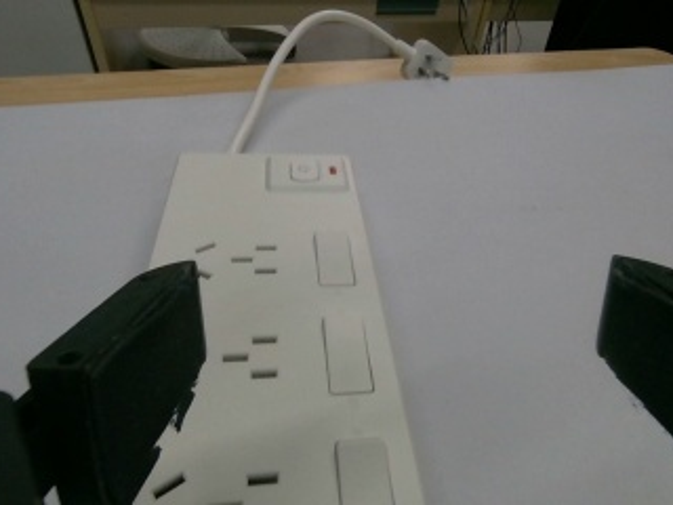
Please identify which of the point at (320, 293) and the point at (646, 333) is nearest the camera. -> point at (646, 333)
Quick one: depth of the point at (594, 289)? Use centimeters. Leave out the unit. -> 21.6
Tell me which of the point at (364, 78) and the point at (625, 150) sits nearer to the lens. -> point at (625, 150)
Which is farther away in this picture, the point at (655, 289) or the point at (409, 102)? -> point at (409, 102)
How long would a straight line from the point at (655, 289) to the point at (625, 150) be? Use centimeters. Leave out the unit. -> 29.9
